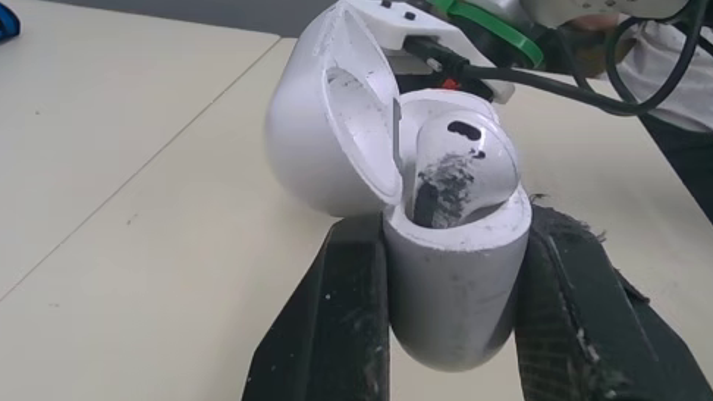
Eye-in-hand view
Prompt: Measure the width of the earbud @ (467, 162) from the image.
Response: 0.5 in

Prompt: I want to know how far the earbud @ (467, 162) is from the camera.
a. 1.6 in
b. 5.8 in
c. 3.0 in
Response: c

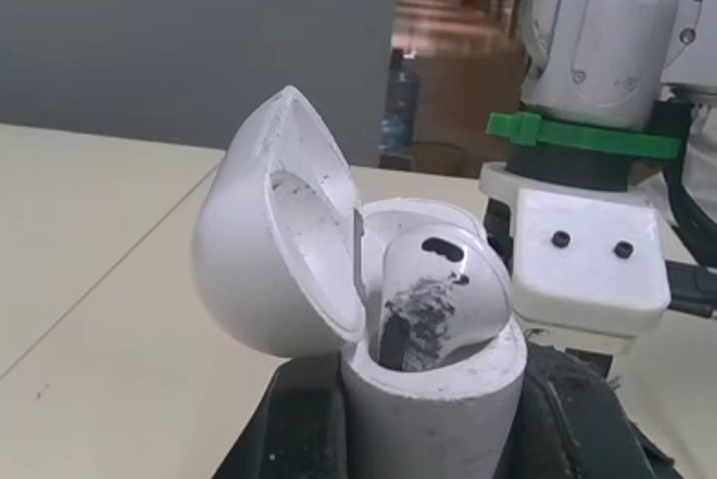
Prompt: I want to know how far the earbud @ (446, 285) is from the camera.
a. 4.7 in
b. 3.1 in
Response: b

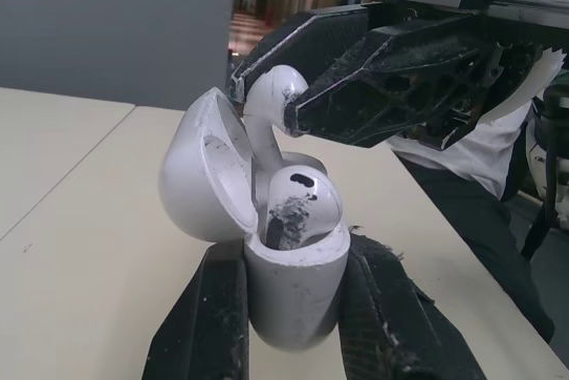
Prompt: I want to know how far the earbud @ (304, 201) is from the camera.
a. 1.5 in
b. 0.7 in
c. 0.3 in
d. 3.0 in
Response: d

